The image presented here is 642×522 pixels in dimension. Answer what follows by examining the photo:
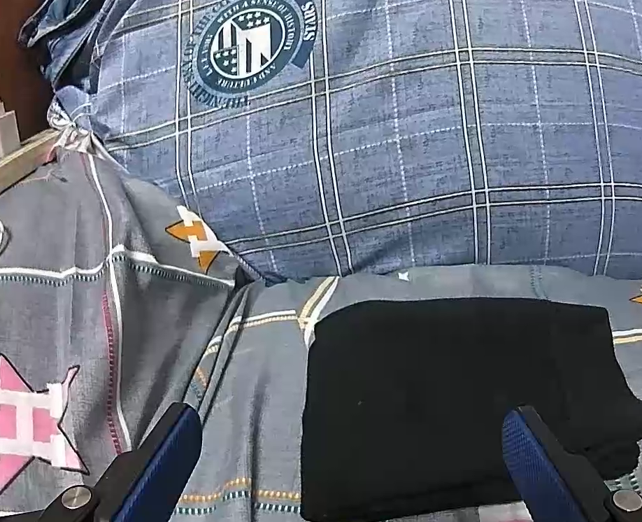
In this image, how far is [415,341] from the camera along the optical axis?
0.264 m

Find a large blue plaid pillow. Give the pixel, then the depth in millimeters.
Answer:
(463, 90), 417 millimeters

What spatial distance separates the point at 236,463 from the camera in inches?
10.10

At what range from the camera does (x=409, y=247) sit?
0.465 m

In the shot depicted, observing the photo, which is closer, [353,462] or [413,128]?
[353,462]

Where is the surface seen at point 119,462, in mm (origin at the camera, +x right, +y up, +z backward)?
(-45, -42, -79)

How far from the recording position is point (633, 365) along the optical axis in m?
0.277

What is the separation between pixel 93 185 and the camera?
0.393 meters

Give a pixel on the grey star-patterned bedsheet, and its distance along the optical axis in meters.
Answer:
(29, 335), 0.264 meters

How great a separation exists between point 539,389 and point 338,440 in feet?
0.399

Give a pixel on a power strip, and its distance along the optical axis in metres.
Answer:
(8, 164), 0.419 metres

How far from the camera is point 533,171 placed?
0.419 metres

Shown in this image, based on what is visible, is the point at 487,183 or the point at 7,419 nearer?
the point at 7,419

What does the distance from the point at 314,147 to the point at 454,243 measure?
0.602 feet

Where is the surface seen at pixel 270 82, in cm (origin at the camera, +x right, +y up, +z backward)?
(-5.7, 19.4, -44.1)

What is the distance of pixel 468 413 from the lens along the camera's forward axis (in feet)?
0.709

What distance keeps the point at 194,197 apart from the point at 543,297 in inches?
15.22

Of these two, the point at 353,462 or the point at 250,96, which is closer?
the point at 353,462

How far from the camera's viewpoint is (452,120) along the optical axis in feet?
1.389

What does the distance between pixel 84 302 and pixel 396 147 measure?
0.329 metres
